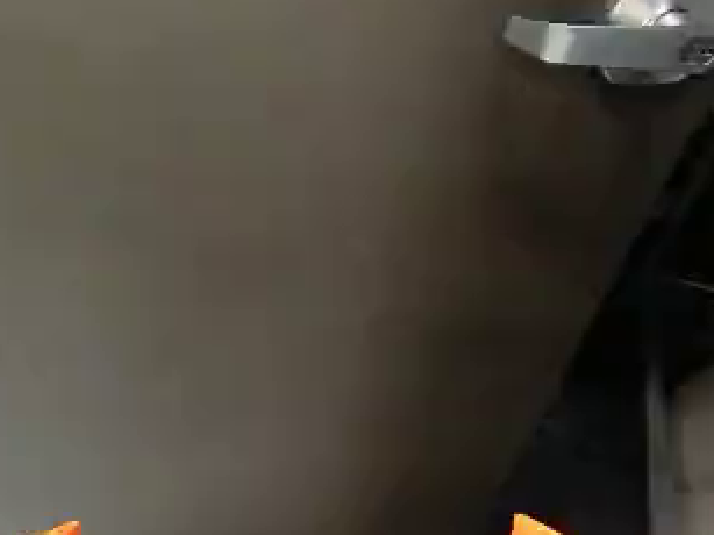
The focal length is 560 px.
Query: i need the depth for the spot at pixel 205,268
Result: 52.5 cm
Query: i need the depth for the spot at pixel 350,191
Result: 50.1 cm
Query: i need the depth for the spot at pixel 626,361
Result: 184.8 cm
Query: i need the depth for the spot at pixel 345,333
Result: 58.1 cm
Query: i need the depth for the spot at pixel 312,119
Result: 46.8 cm
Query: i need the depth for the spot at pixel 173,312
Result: 54.6 cm
